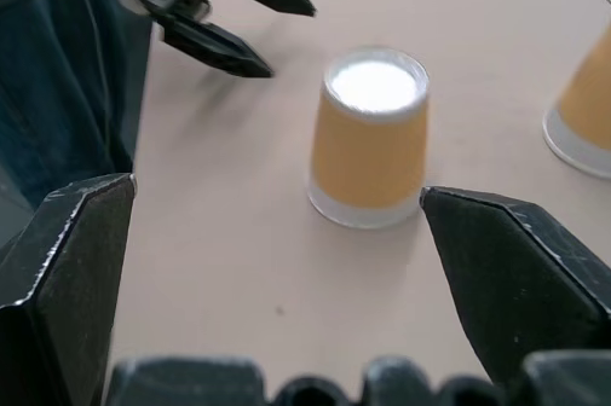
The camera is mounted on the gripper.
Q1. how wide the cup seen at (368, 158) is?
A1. Roughly 59mm.

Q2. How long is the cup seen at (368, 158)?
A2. Roughly 103mm.

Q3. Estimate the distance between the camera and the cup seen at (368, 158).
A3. Roughly 243mm.

